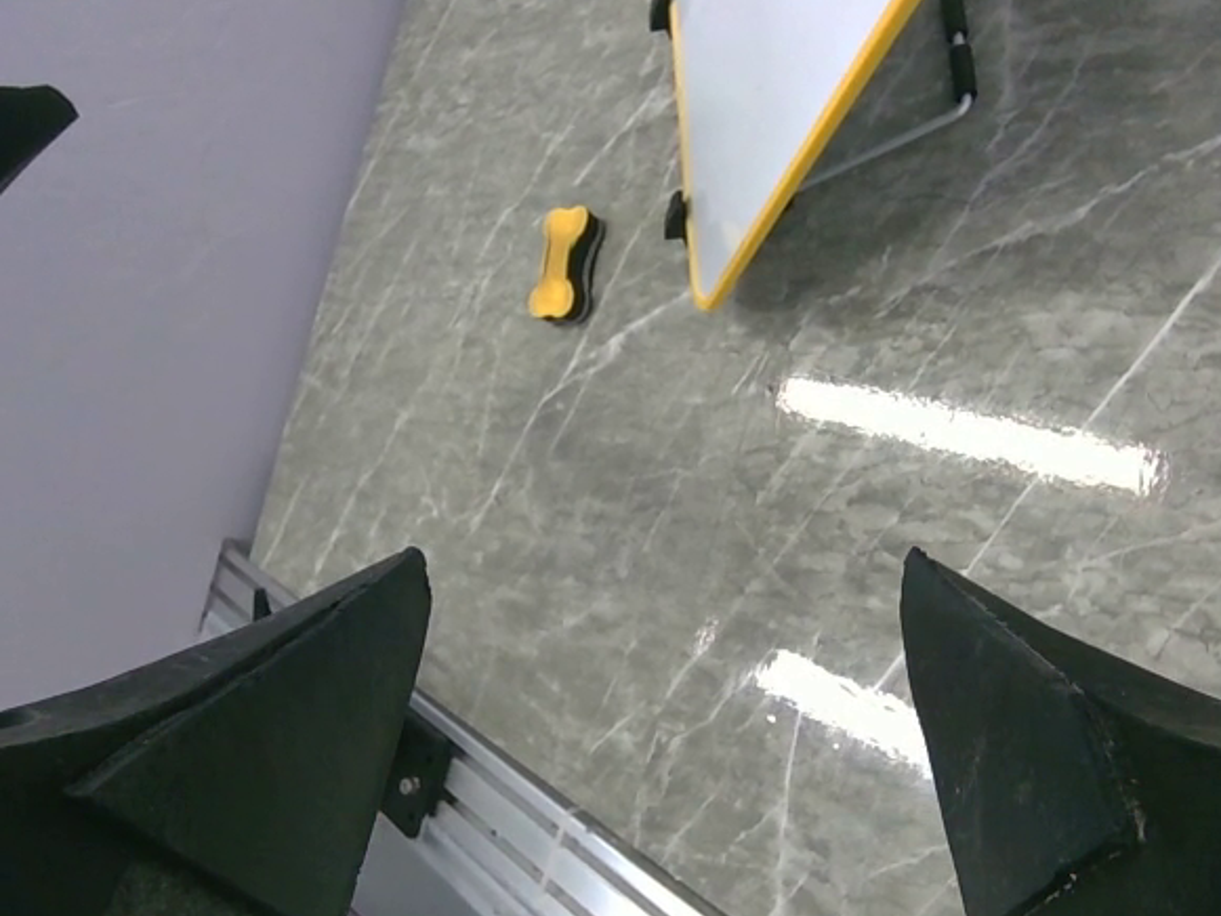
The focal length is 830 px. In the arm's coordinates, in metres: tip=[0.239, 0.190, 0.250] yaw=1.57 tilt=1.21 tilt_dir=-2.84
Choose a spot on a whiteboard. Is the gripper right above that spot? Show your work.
Whiteboard: at (778, 51)
Going straight down, the gripper lands at: (1054, 624)
Offset right in the image ~ -0.051 m
Offset up in the image ~ 0.223 m
Image right, in the arm's axes = (cos(yaw), sin(yaw)) = (cos(1.57), sin(1.57)) = (0.001, 1.000)
Image up, in the arm's axes = (-sin(yaw), cos(yaw)) = (-1.000, 0.001)
Move = offset right * image right + offset up * image up = -0.051 * (0.001, 1.000) + 0.223 * (-1.000, 0.001) = (-0.223, -0.051) m
New position = tip + move = (0.239, 0.190) + (-0.223, -0.051) = (0.016, 0.139) m
Length of the move = sqrt((-0.223)**2 + (-0.051)**2) = 0.229 m
Lined up (within 0.02 m)? 0.229 >= 0.02, so no
